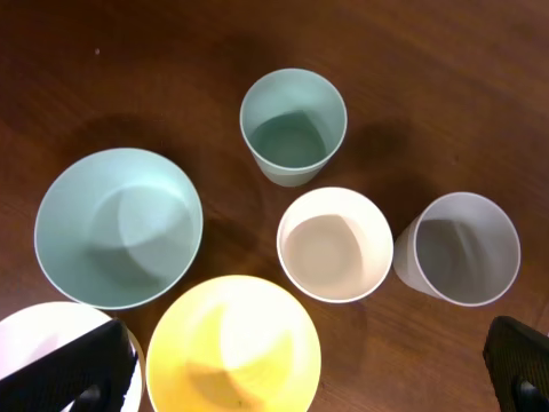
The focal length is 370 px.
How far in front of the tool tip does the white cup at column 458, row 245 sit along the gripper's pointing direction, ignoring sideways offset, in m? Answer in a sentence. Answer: For the fingertips to be even with the white cup at column 458, row 245, the arm must advance 0.208m.
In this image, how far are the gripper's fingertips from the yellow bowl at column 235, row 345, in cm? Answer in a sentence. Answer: The Euclidean distance from the gripper fingertips to the yellow bowl at column 235, row 345 is 23.1cm.
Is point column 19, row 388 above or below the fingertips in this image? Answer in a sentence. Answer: In the image, point column 19, row 388 is below the fingertips.
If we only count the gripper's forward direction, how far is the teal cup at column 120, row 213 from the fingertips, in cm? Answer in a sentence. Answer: Along the tool axis, the teal cup at column 120, row 213 sits beyond the tool tip by 21.2cm.
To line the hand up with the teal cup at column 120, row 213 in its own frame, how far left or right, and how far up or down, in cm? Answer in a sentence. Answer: To center the teal cup at column 120, row 213 on the tool axis, the gripper moves 16.5cm to the left and 7.2cm down.
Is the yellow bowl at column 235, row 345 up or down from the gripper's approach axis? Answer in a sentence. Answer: In gripper coordinates, pointing straight at the yellow bowl at column 235, row 345 requires the gripper to move down.
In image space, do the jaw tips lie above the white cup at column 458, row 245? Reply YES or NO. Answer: NO.
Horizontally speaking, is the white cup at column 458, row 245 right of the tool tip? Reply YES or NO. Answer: YES
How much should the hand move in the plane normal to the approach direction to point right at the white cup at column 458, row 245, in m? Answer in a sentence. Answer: To line the gripper up with the white cup at column 458, row 245 in its own frame, it should move 0.127m to the right and 0.102m down.
